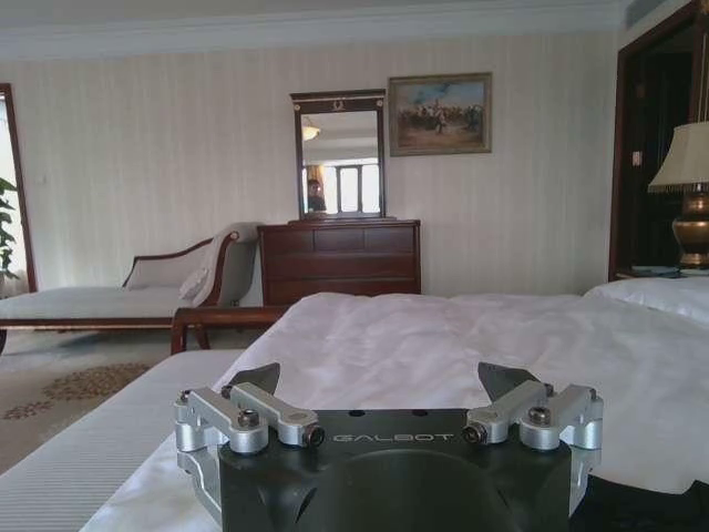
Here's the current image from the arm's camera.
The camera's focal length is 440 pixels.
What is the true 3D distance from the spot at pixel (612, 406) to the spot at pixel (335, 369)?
Best guess: 0.482 meters.
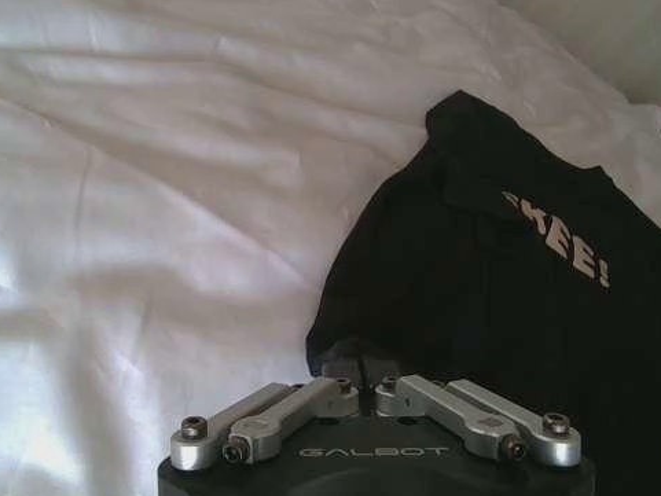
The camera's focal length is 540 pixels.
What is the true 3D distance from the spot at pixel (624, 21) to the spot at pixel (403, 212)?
Best guess: 3.439 meters.
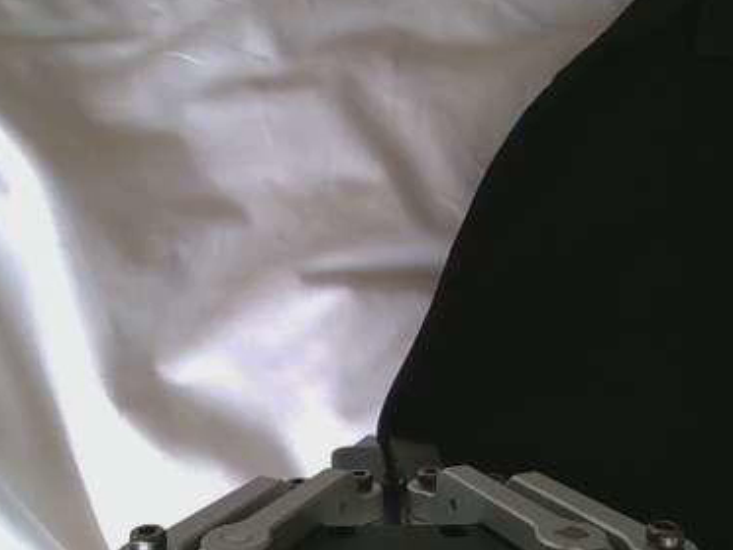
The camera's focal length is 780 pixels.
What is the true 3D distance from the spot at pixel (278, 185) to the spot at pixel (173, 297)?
Best guess: 0.072 meters.
